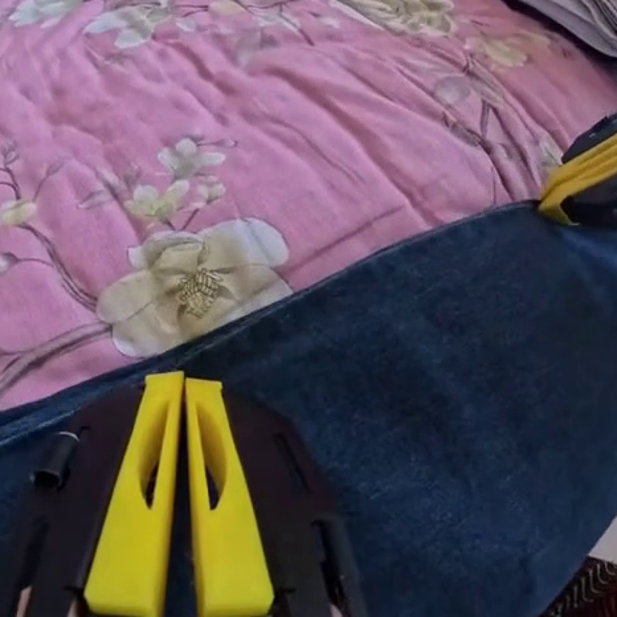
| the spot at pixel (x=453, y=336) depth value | 0.182 metres. |
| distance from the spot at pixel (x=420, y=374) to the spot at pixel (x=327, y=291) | 0.056 metres. |
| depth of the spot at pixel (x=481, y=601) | 0.142 metres. |
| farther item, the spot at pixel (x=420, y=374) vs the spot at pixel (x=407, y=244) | The spot at pixel (x=407, y=244). |
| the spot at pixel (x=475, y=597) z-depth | 0.142 metres. |
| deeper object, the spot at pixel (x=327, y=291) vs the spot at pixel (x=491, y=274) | The spot at pixel (x=491, y=274). |
